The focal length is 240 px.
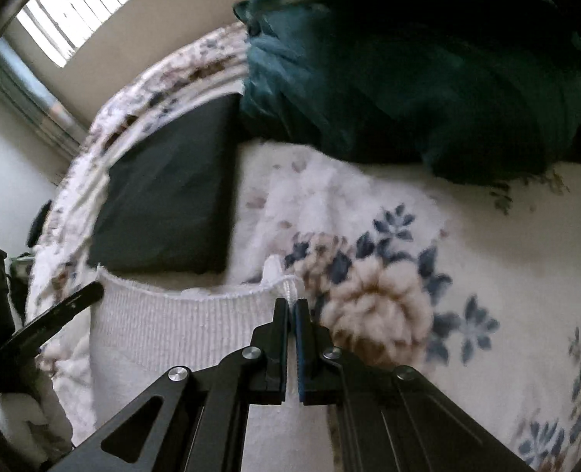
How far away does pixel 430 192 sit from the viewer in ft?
0.725

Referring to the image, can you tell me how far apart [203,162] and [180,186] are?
1.78 inches

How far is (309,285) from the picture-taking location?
0.225 m

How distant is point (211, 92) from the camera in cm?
41.2

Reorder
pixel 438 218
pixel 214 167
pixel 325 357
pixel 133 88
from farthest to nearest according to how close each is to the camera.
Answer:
pixel 133 88, pixel 214 167, pixel 438 218, pixel 325 357

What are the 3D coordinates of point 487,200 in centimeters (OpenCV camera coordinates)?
(21.8, -4.1, 19.4)

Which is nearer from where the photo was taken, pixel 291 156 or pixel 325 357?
pixel 325 357

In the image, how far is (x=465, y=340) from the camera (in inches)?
6.14

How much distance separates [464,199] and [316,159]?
183 mm

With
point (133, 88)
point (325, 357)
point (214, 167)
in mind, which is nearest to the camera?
point (325, 357)

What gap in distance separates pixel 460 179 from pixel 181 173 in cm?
33.8

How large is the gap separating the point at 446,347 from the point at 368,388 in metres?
0.162

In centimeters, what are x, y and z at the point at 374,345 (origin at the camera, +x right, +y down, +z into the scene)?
(7.4, 9.6, 18.3)

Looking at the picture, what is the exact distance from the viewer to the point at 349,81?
7.88 inches

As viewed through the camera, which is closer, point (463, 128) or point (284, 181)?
point (463, 128)

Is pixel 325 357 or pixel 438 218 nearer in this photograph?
pixel 325 357

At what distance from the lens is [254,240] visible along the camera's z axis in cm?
26.3

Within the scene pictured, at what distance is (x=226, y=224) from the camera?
27.1cm

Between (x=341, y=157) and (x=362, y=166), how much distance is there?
2.7 centimetres

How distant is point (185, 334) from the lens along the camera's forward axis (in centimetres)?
17.4

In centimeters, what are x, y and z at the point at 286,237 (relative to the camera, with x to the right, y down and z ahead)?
(-0.5, 0.2, 25.3)

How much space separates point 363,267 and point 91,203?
58.6cm

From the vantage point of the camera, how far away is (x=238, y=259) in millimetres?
258
